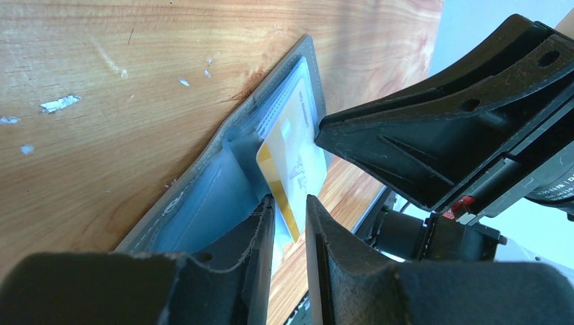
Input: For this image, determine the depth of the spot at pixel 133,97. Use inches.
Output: 3.4
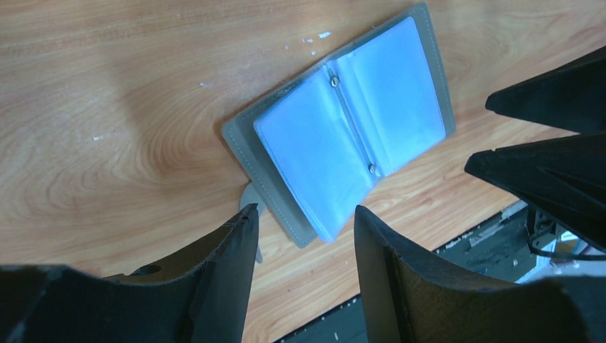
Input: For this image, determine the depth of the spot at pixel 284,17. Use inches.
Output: 7.0
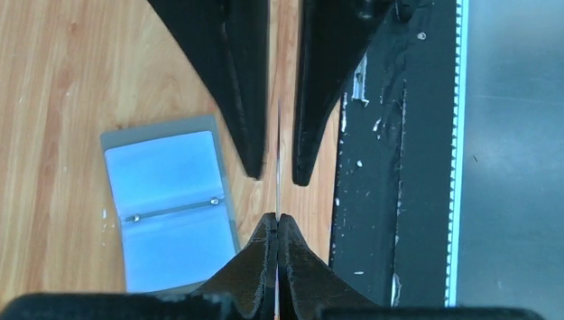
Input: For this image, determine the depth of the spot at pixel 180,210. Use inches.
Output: 13.9
